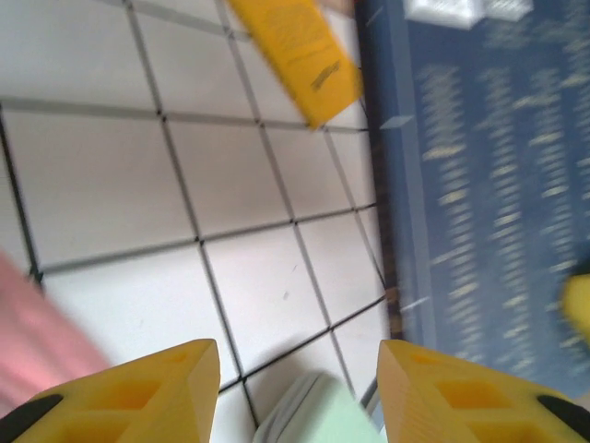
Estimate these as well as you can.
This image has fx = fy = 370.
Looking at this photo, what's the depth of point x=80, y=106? ~235mm
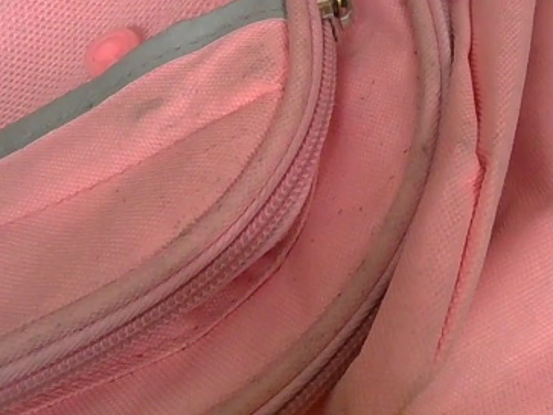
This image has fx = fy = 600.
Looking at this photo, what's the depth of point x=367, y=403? ~85mm
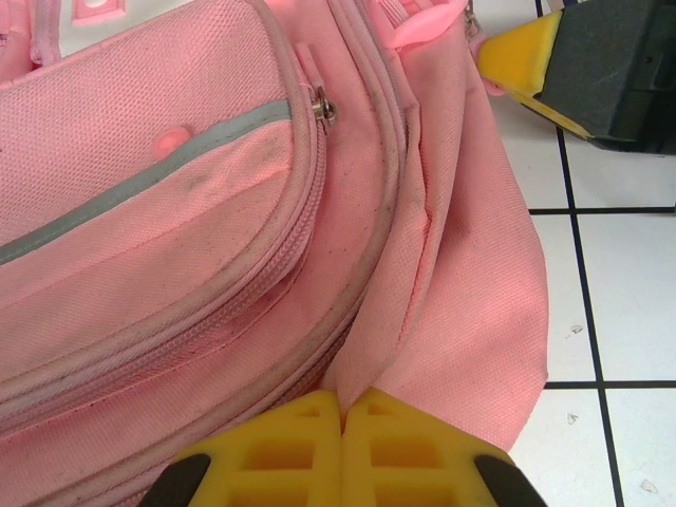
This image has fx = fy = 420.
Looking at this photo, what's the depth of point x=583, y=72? ~176mm
